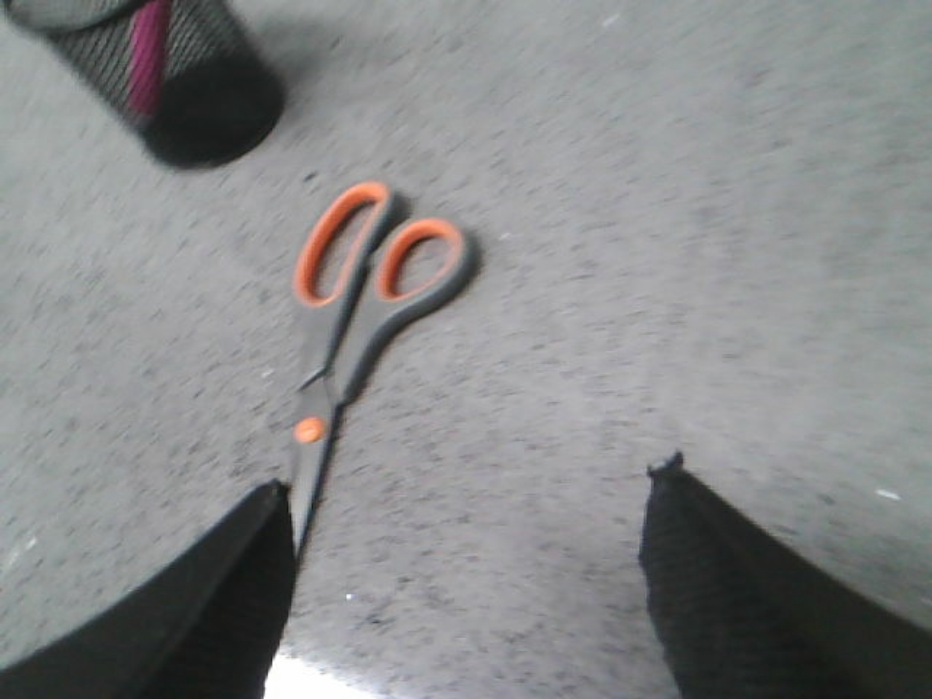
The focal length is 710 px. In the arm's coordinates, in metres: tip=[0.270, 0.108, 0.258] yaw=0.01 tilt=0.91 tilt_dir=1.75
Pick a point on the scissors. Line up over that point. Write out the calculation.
Scissors: at (367, 309)
Going straight down, the gripper lands at: (572, 640)
Offset right in the picture ≈ -0.070 m
Offset up in the picture ≈ 0.130 m
Picture right, in the arm's axes = (cos(yaw), sin(yaw)) = (cos(0.01), sin(0.01)) = (1.000, 0.010)
Picture up, in the arm's axes = (-sin(yaw), cos(yaw)) = (-0.010, 1.000)
Move = offset right × picture right + offset up × picture up = -0.070 × (1.000, 0.010) + 0.130 × (-0.010, 1.000) = (-0.071, 0.129) m
Goal = tip + move = (0.270, 0.108) + (-0.071, 0.129) = (0.199, 0.237) m
Length of the move = √((-0.071)² + 0.129²) = 0.147 m
Lined up to begin with (within 0.02 m)? 0.147 ≥ 0.02, so no
